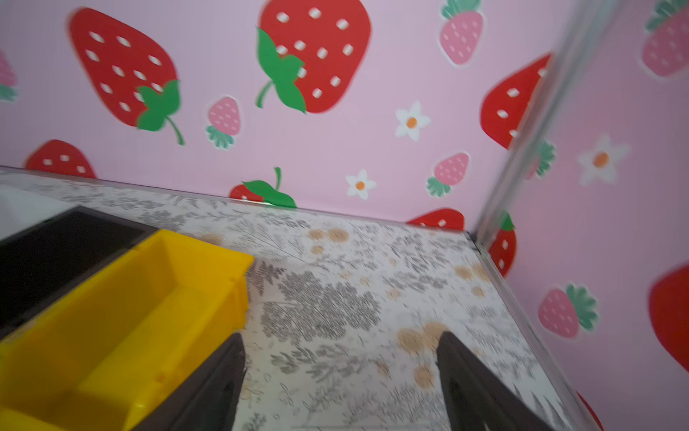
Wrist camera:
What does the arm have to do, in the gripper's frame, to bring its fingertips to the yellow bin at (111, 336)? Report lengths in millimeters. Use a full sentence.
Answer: It's 230 mm to the left, 124 mm down and 99 mm forward in the gripper's frame.
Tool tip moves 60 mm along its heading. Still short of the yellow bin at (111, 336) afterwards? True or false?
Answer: true
